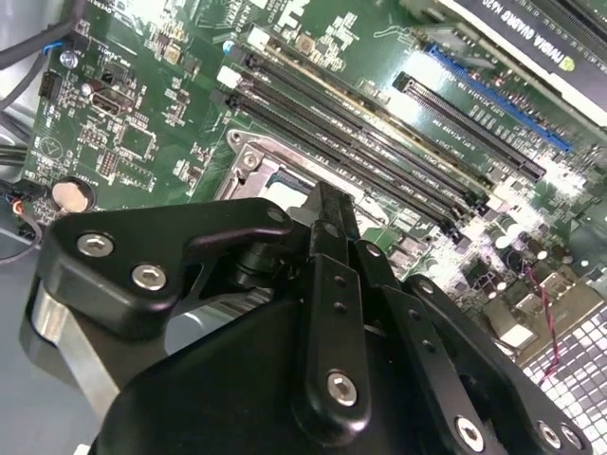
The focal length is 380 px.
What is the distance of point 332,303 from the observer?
0.083 m

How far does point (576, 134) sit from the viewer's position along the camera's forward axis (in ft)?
0.467

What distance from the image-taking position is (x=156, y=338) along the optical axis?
0.072m

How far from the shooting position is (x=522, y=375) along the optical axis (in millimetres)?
93

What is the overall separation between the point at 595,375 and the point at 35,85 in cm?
33.7

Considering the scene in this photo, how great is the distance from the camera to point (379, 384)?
0.077m

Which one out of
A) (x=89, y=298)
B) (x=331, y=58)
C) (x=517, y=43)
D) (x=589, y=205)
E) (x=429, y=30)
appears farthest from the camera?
(x=589, y=205)

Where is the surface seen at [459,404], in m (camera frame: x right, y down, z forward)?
(0.030, 0.034, 0.071)

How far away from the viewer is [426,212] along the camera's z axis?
21.7 centimetres

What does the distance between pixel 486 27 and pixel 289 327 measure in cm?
10.5

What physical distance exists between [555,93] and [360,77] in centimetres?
8.9

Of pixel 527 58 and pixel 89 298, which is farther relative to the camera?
pixel 527 58

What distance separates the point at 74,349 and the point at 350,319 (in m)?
0.054

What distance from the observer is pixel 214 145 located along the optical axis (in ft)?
0.673

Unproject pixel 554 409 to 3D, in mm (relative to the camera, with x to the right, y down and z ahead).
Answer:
(58, 42, 85)

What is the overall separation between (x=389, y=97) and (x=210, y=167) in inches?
4.07

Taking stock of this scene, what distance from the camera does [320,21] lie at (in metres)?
0.175

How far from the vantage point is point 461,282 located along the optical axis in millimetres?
244

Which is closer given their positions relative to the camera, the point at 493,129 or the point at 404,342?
the point at 404,342

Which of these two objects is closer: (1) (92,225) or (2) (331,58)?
(1) (92,225)

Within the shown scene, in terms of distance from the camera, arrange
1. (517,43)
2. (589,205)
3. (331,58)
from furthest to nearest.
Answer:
(589,205)
(331,58)
(517,43)

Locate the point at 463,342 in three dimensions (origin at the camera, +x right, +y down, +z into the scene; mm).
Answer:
(43, 32, 100)

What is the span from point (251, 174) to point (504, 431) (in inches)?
6.31
